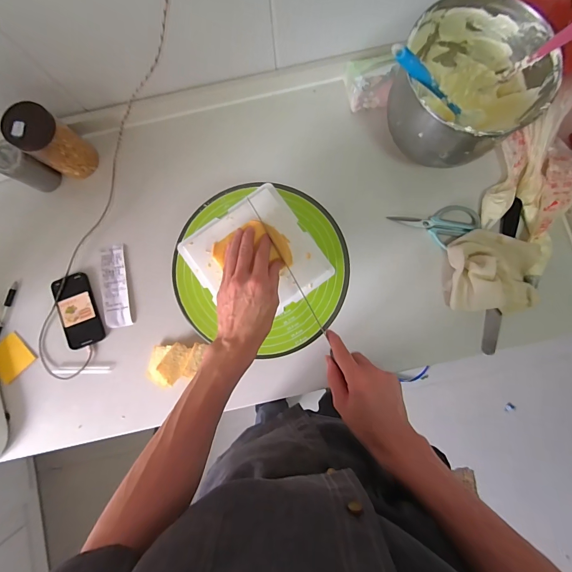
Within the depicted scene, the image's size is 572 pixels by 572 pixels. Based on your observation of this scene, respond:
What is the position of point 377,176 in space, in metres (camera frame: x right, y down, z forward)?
(0.196, -0.234, 0.678)

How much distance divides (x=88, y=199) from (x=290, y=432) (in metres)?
0.606

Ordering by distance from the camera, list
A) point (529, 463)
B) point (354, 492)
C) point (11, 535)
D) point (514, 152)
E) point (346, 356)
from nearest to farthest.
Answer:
point (354, 492) < point (346, 356) < point (514, 152) < point (11, 535) < point (529, 463)

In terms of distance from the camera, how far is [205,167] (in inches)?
26.36

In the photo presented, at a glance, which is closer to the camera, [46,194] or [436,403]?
[46,194]

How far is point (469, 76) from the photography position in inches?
23.03

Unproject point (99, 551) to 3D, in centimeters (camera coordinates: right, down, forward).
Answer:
(-15.6, 22.2, 27.8)

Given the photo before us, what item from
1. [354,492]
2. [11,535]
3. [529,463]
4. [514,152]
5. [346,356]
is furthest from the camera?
[529,463]

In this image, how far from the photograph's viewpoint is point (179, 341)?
0.655 meters

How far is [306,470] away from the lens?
407mm

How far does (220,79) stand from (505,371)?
1504 millimetres

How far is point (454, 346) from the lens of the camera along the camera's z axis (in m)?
0.647

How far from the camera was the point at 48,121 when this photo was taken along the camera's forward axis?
56.9 centimetres

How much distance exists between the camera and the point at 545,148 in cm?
60.3

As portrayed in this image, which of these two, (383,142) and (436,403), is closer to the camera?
(383,142)

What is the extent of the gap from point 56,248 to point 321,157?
59.3 cm

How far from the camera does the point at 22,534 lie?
1294 millimetres

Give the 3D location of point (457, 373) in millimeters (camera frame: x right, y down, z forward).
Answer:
(771, 390, 1442)

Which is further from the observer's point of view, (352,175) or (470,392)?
(470,392)

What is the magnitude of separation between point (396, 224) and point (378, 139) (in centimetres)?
18.9

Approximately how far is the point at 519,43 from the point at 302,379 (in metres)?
0.696

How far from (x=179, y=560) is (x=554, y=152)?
829 mm

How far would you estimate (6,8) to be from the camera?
476 millimetres
